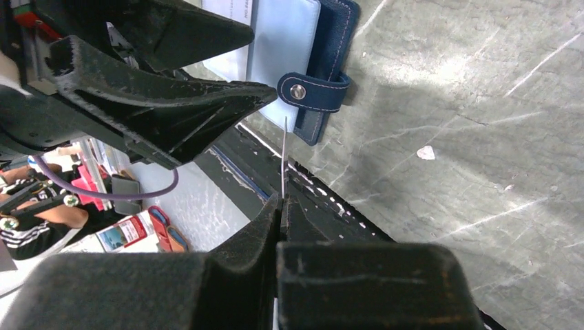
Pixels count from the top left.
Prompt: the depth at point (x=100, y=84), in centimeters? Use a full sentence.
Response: The range from the camera to point (x=100, y=84) is 11.4 centimeters.

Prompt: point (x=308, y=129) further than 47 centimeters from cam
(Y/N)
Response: N

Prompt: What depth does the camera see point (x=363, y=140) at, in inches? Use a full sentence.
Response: Point (x=363, y=140) sits 7.9 inches from the camera.

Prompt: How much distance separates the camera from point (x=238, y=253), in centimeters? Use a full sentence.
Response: The estimated depth of point (x=238, y=253) from the camera is 7.6 centimeters.

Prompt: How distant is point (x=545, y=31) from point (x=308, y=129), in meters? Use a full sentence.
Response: distance from point (x=308, y=129) to point (x=545, y=31) is roughly 0.143 meters

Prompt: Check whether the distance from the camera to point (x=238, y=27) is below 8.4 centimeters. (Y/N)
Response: N

